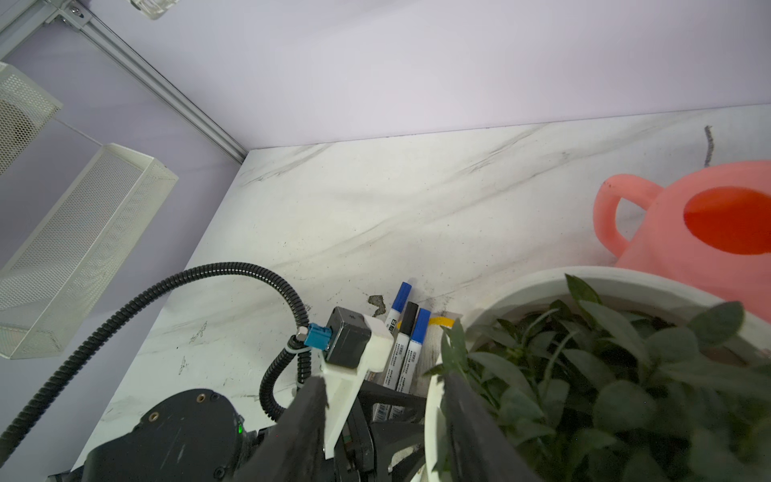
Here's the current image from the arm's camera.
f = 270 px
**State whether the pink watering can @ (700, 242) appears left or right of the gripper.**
right

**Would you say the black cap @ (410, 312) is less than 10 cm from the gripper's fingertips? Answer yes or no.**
no

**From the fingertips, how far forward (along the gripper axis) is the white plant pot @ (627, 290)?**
4.7 cm

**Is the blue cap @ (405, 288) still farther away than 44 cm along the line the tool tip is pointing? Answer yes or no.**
no

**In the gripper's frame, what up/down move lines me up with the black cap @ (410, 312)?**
down 12.6 cm

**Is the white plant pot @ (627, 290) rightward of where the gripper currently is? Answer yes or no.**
yes

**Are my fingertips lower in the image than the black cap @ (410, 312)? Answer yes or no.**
yes

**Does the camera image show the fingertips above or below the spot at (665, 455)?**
above

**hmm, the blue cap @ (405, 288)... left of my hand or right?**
right

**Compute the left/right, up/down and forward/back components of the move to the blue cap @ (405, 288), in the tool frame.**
right 3.4 cm, down 12.1 cm, forward 20.9 cm

